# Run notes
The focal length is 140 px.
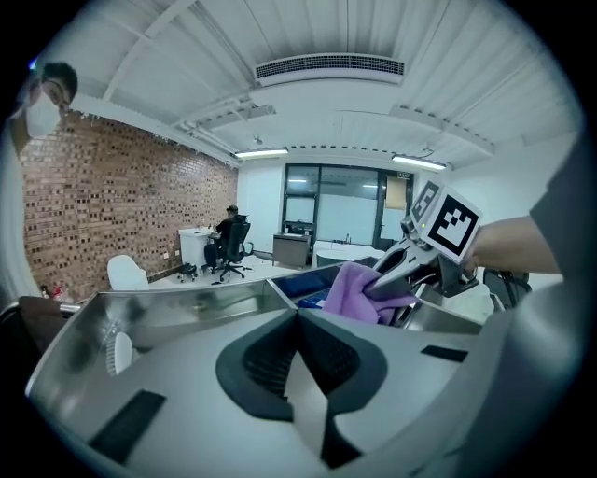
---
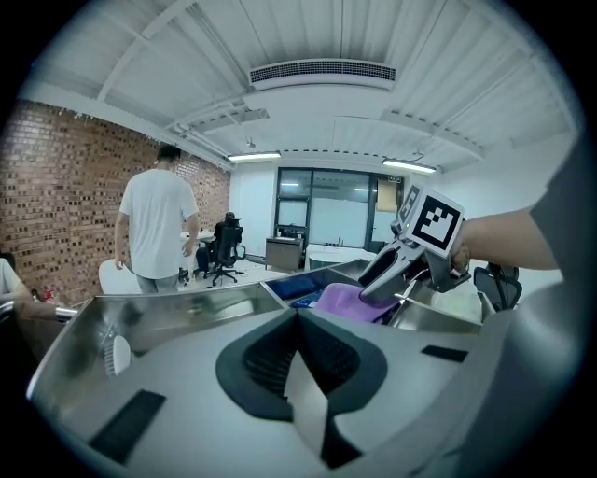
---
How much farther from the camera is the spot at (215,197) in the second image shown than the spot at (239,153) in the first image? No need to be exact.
0.5 m

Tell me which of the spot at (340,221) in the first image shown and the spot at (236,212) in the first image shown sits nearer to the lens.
the spot at (236,212) in the first image shown

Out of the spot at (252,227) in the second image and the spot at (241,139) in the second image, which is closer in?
the spot at (241,139) in the second image

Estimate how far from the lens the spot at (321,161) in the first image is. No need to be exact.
3.8 m

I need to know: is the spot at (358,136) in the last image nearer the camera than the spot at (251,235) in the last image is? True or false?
true

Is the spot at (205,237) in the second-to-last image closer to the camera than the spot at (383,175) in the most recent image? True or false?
true

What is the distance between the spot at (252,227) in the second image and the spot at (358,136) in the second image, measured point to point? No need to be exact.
3.8 m

